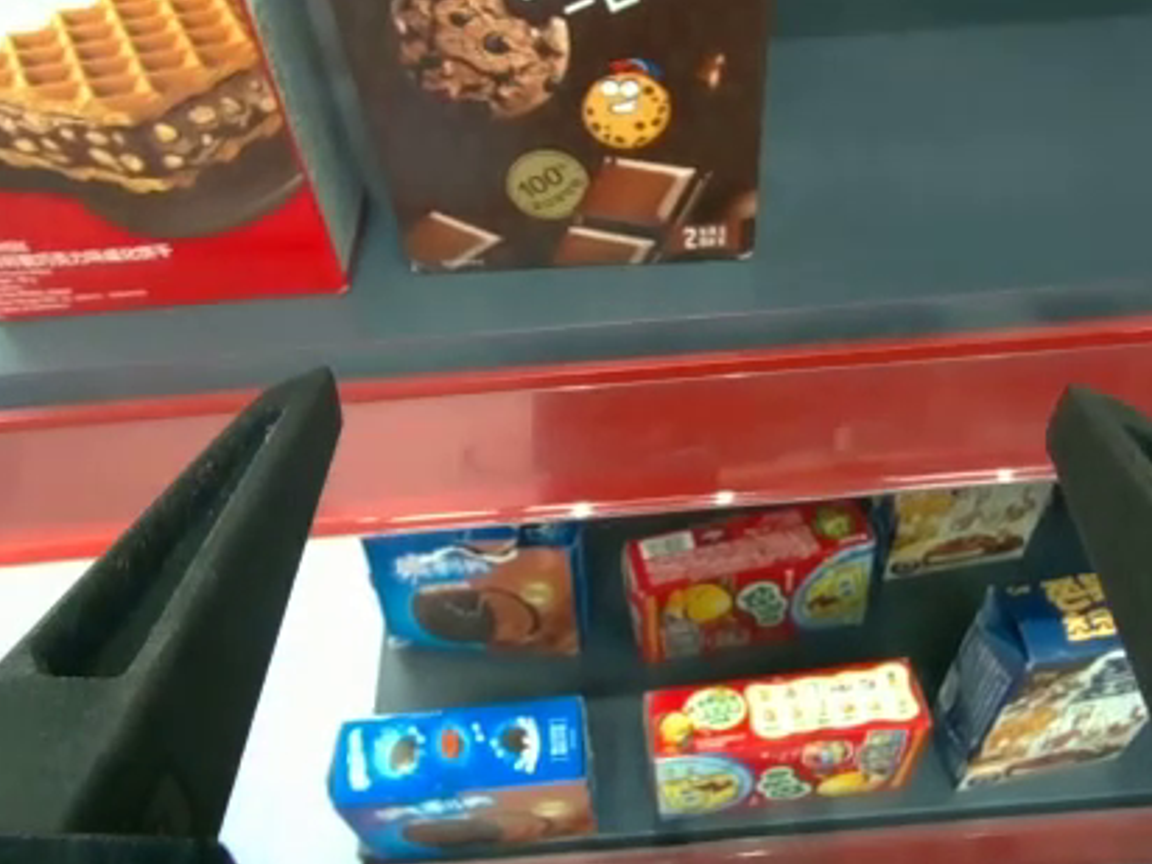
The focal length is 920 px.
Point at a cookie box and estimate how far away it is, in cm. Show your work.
Position in the image: (784, 739)
Endpoints: (653, 756), (930, 720)
Span in the image = √((930 − 653)² + (756 − 720)²) = 279 px
True span ≈ 14.2 cm
Depth = focal length × true span ÷ span in the image = 920 × 14.2 ÷ 279 = 46.8 cm
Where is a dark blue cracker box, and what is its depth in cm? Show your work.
Position in the image: (482, 588)
Endpoints: (376, 588), (580, 588)
Span in the image = 580 − 376 = 204 px
True span ≈ 12.2 cm
Depth = focal length × true span ÷ span in the image = 920 × 12.2 ÷ 204 = 55.0 cm
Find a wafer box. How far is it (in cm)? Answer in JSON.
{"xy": [65, 116], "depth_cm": 18.7}
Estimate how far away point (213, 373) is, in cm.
21.4
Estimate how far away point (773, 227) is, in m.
0.234
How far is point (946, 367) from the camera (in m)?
0.215
